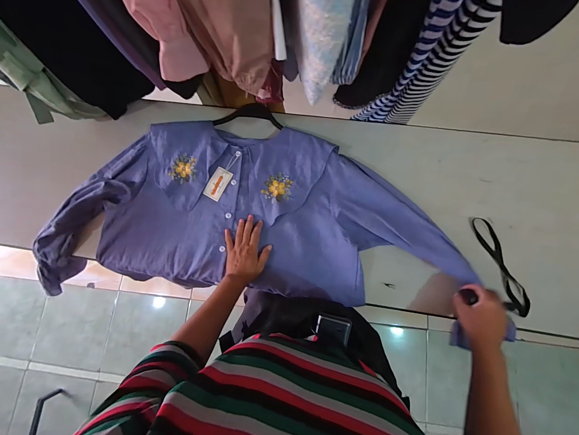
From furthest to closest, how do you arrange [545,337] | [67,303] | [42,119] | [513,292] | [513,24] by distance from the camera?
[67,303], [545,337], [513,292], [42,119], [513,24]

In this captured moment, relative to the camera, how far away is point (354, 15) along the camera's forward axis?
0.871 ft

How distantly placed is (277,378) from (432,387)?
1.283 m

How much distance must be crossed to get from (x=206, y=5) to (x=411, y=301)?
2.023 feet

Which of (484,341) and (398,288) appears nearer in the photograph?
(484,341)

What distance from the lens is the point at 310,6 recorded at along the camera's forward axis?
214mm

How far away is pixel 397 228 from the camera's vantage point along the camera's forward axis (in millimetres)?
546

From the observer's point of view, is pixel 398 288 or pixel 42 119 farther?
pixel 398 288

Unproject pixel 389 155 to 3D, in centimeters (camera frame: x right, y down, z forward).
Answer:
(25.9, -16.1, 63.3)

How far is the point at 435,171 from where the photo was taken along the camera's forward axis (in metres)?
0.619

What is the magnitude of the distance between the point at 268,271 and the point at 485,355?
0.426m

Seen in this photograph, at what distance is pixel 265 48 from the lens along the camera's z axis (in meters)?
0.274

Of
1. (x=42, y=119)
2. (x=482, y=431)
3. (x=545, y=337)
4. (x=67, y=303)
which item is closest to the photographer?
(x=482, y=431)

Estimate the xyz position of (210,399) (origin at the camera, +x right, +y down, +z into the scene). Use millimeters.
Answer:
(-77, 178, 240)

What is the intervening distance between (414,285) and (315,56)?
51.1 centimetres

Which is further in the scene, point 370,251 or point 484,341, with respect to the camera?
point 370,251

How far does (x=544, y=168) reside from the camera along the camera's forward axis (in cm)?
57.2

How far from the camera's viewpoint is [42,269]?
63.5 cm

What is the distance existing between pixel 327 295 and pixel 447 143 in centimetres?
46.2

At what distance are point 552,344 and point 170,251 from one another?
1683mm

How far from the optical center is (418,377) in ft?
3.960

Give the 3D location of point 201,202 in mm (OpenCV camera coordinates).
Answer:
(-218, -37, 610)

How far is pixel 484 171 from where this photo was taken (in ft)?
1.927
